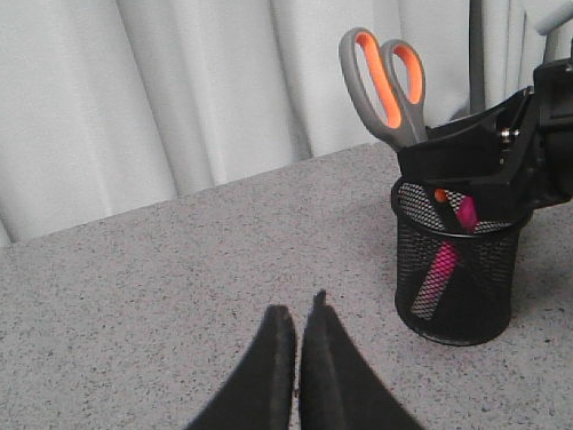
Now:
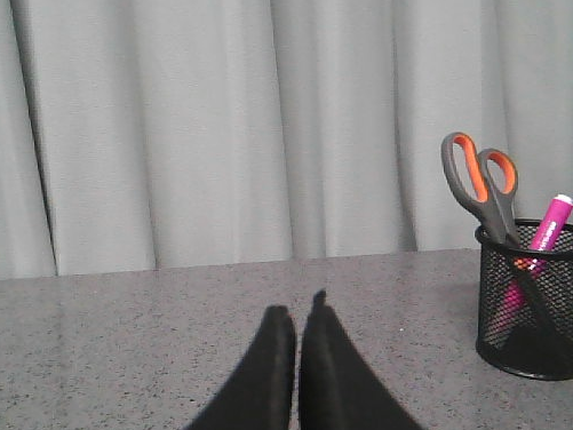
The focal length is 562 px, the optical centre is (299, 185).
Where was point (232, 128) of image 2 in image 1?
[62, 65]
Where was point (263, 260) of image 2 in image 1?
[141, 205]
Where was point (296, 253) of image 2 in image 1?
[179, 185]
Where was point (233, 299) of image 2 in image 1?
[117, 281]
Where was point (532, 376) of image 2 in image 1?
[458, 344]
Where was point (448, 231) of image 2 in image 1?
[344, 130]
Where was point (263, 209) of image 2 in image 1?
[129, 152]
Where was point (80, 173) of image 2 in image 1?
out of view
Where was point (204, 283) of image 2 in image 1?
[75, 259]
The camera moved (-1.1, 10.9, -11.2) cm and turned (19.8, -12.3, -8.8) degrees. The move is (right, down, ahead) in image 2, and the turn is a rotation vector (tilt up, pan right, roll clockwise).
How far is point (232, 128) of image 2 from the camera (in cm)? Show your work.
Same point in image 1: (62, 65)
Lens distortion: small
Without the rotation = (62, 65) rotated by (-19.8, 12.3, 8.8) degrees = (203, 239)
Disparity in y = 239 - 128 = 111 px
Pixels from centre = 239 - 185 = 54 px
Depth = (focal length * move down - pixels from centre * move ahead) / disparity = (562 * 10.9 - 54 * (-11.2)) / 111 = (6125.8 - (-604.8)) / 111 = 6730.6 / 111 = 60.6 cm
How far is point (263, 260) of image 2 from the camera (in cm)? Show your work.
Same point in image 1: (141, 205)
Lens distortion: small
Without the rotation = (141, 205) rotated by (-19.8, 12.3, 8.8) degrees = (243, 389)
Disparity in y = 389 - 260 = 129 px
Pixels from centre = 389 - 185 = 204 px
Depth = (focal length * move down - pixels from centre * move ahead) / disparity = (562 * 10.9 - 204 * (-11.2)) / 129 = (6125.8 - (-2284.8)) / 129 = 8410.6 / 129 = 65.2 cm
